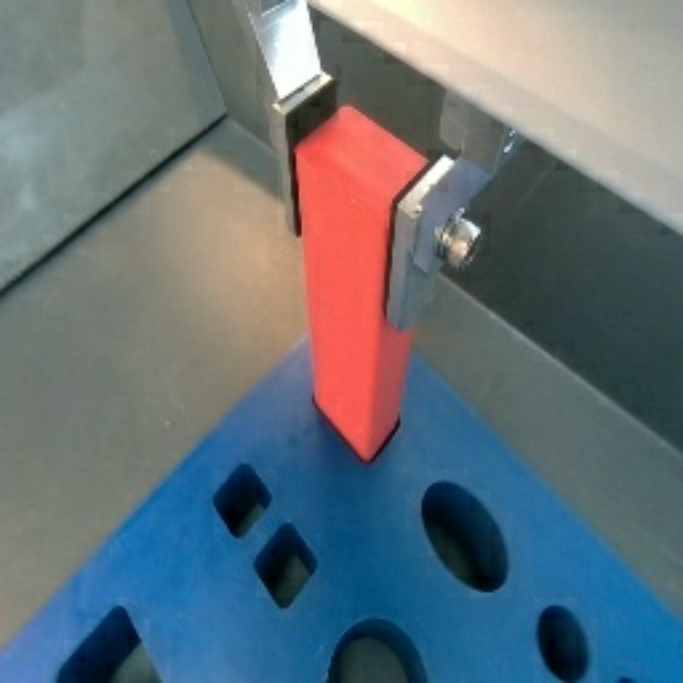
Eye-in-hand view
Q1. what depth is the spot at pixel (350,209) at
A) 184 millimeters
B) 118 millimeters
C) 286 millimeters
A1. B

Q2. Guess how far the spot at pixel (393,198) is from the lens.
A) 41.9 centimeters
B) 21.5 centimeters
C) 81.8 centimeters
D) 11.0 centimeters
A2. D

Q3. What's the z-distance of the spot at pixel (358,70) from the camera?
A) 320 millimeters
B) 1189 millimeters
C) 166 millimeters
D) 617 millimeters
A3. A

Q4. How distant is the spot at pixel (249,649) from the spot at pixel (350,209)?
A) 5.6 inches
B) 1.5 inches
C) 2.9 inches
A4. A

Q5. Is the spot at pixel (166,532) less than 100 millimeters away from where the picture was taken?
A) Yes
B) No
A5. B

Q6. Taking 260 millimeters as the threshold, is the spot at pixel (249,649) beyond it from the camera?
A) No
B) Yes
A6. A

